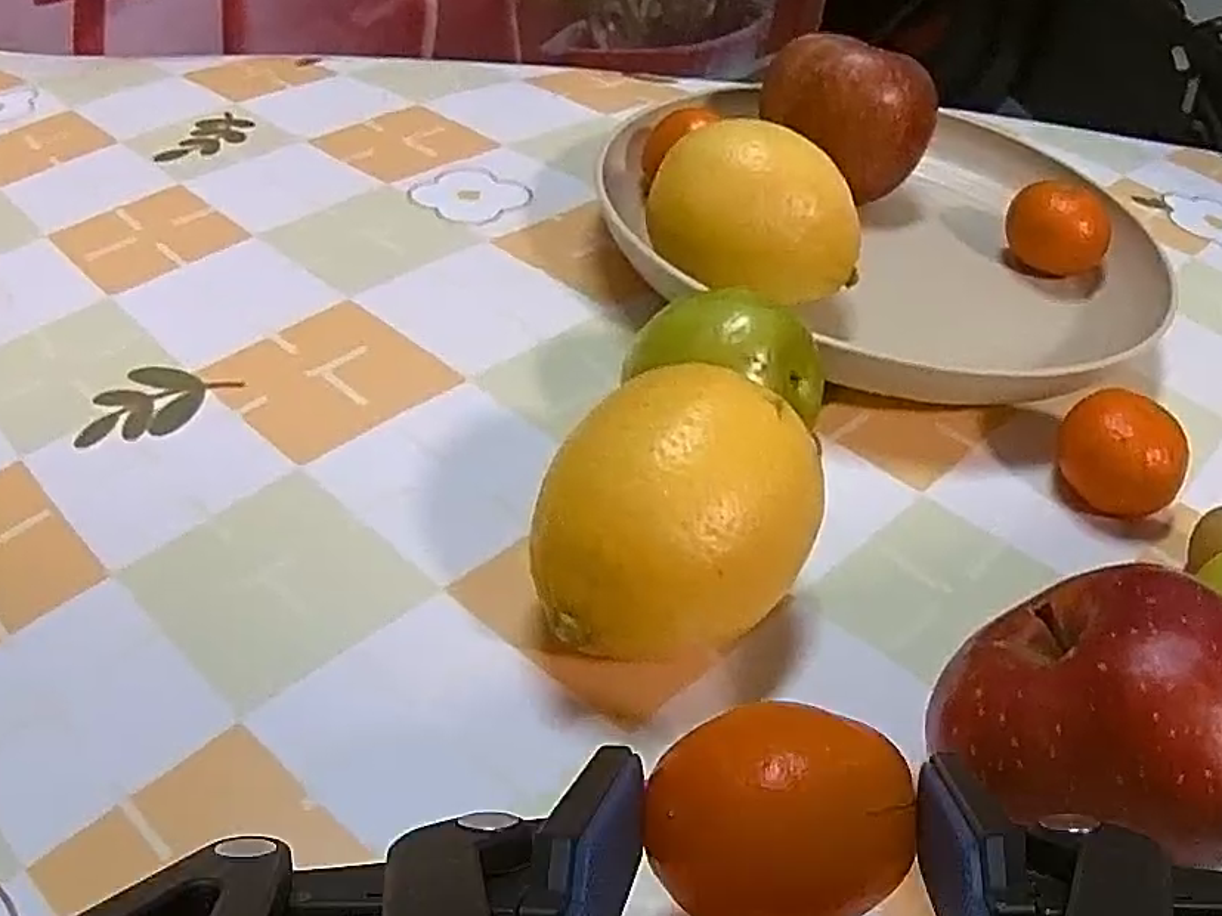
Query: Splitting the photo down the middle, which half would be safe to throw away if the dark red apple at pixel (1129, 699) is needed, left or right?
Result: left
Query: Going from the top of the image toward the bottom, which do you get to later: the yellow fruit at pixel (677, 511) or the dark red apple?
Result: the dark red apple
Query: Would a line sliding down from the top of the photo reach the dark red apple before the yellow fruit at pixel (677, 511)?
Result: no
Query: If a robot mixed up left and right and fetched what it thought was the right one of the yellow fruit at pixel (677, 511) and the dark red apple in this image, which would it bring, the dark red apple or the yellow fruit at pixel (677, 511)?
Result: the yellow fruit
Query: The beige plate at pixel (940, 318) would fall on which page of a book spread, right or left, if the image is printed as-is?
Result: right
